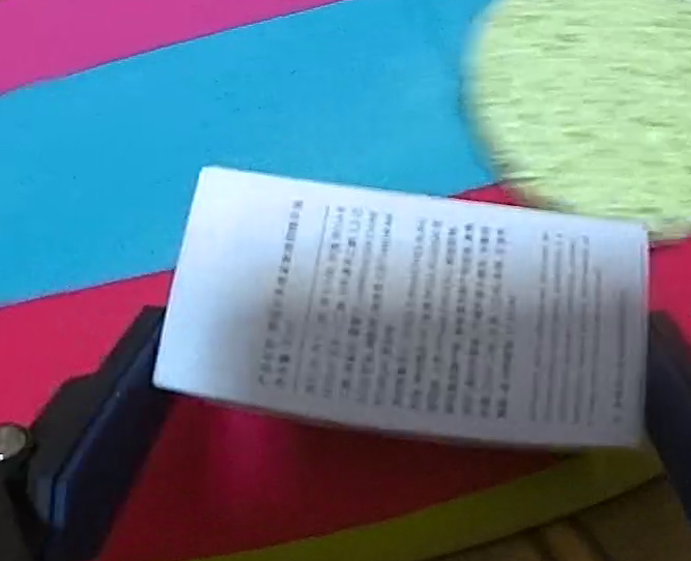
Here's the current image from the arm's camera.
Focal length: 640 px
d_depth(pixel (371, 63), pixel (635, 433)) = 6.0 cm.
pixel (591, 522) camera range = 12.1 cm.
front-most of pixel (82, 510), pixel (539, 223) = Pixel (82, 510).
